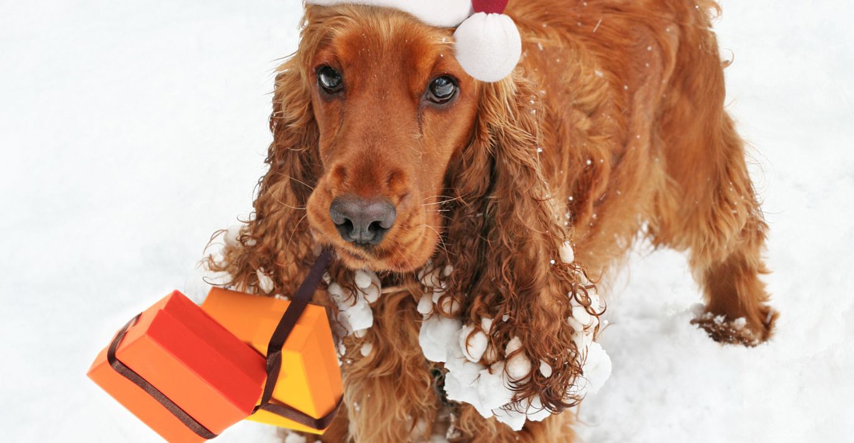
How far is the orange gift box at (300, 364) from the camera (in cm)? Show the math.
Opposite edges: (272, 297), (272, 425)
True span ≈ 7.4 cm
Span in pixels = 425 - 297 = 128 px
Focal length ≈ 1910 px
Distance = focal length · true span / span in pixels = 1910 · 7.4 / 128 = 110.4 cm
